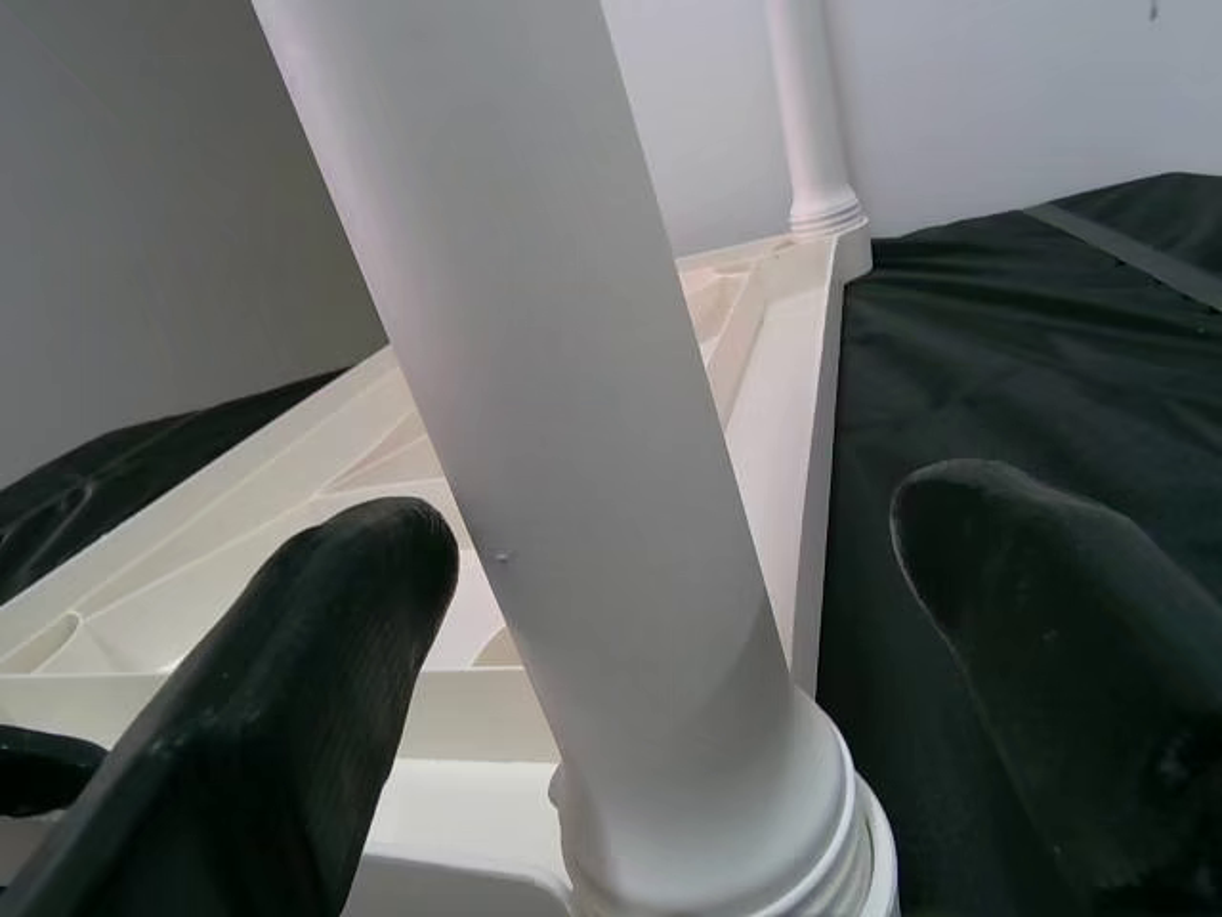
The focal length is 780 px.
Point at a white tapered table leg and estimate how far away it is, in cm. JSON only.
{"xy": [472, 138], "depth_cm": 8.0}
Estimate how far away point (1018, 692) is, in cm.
7.7
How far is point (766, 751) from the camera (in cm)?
10.1
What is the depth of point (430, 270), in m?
0.083
